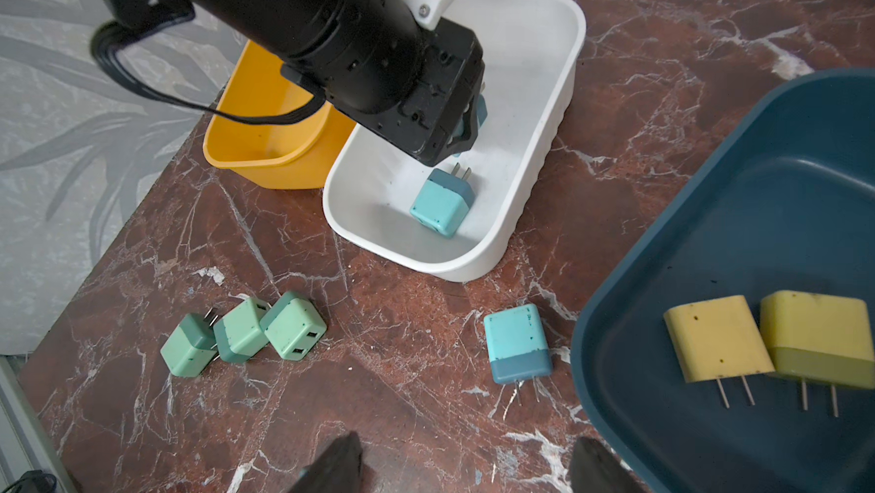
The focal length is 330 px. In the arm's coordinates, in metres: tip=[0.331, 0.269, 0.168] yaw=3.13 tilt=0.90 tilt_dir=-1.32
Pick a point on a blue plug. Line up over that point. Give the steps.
Blue plug: pixel (446, 196)
Spot straight below the gripper: (534, 429)
Gap right in the picture: about -0.059 m
Gap up in the picture: about 0.169 m
Picture right, in the arm's axes = (cos(yaw), sin(yaw)) = (cos(3.13), sin(3.13)) = (-1.000, 0.012)
Picture up, in the arm's axes = (-sin(yaw), cos(yaw)) = (-0.012, -1.000)
Move = gap right * picture right + gap up * picture up = -0.059 * (-1.000, 0.012) + 0.169 * (-0.012, -1.000) = (0.057, -0.170) m
Goal = tip + move = (0.331, 0.269) + (0.057, -0.170) = (0.388, 0.099) m
Distance to move = sqrt(0.057^2 + (-0.170)^2) = 0.179 m
Already lined up (within 0.02 m)? 0.179 >= 0.02, so no
